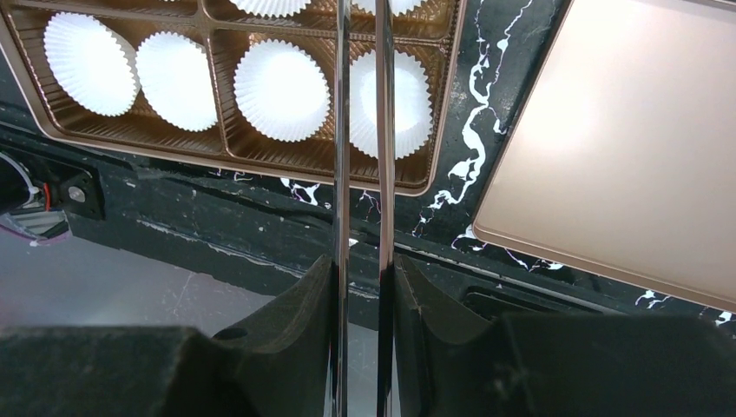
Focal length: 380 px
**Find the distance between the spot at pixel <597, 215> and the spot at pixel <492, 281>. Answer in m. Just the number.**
0.112

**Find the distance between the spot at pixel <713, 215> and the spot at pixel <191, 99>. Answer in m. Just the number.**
0.413

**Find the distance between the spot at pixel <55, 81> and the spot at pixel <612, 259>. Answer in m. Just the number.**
0.487

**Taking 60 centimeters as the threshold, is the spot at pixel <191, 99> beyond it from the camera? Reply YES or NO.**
NO

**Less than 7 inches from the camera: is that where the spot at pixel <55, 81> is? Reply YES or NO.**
NO

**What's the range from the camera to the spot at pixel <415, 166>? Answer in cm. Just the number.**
27.5

